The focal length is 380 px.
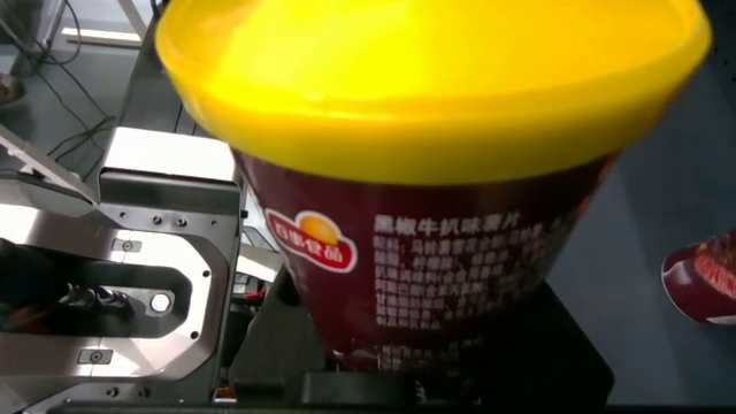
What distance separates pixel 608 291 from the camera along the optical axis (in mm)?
298

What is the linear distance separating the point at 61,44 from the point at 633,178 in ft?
6.277

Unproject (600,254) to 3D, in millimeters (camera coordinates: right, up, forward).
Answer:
(191, -40, 309)

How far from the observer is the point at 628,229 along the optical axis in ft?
1.057

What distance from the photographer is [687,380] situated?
0.282 metres

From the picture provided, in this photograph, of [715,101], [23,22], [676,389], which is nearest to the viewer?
[676,389]

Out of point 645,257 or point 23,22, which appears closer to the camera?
point 645,257

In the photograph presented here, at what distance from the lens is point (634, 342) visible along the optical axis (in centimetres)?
28.6

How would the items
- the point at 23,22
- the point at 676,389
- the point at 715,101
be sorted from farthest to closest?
1. the point at 23,22
2. the point at 715,101
3. the point at 676,389

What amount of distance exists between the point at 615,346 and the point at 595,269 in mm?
58

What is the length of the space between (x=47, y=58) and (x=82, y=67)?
145 mm

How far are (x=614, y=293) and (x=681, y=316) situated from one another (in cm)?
5.7

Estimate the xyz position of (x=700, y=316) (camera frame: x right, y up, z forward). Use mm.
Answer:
(255, -85, 290)

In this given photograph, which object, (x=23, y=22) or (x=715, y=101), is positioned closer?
(x=715, y=101)

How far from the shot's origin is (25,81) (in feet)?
4.526

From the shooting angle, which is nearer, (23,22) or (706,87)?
(706,87)

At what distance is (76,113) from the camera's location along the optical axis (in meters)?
1.334

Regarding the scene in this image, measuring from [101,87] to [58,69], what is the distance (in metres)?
0.200

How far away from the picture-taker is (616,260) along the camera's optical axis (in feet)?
1.016

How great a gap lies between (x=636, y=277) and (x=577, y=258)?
0.170 ft

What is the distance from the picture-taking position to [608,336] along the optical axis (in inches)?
11.21

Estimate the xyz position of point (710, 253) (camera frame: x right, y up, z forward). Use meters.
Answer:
(0.253, -0.035, 0.280)

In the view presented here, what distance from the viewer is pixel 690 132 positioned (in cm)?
37.6
